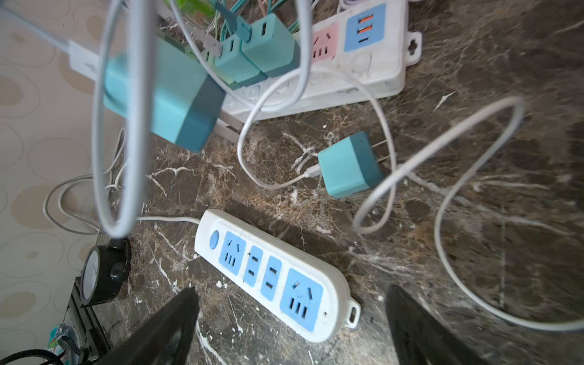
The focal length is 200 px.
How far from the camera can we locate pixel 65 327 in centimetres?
51.1

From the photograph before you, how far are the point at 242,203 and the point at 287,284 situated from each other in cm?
12.1

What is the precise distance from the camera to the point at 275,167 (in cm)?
24.5

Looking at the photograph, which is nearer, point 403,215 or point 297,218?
point 403,215

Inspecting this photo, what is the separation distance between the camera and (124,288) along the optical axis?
0.397 m

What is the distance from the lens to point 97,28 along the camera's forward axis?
535 mm

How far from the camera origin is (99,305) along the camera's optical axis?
45.0cm

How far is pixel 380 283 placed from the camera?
0.532 ft

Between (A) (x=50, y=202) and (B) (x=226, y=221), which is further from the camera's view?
(A) (x=50, y=202)

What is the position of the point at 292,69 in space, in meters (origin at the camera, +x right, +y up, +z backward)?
(0.001, 0.108, -0.212)

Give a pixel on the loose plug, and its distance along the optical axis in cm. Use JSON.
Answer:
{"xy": [347, 164], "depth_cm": 15.7}

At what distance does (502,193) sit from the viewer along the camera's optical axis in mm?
134

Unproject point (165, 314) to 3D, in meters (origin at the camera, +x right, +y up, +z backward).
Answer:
(-0.046, -0.045, -0.074)

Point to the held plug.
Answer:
(164, 94)

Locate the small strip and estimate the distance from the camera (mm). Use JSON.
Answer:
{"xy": [271, 275], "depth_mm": 185}

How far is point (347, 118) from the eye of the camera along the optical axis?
8.09 inches

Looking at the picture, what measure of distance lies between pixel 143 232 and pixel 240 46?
0.376m

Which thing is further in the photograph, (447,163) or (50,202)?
(50,202)

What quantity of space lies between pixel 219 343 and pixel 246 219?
0.452 ft

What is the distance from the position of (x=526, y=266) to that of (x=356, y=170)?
112 millimetres
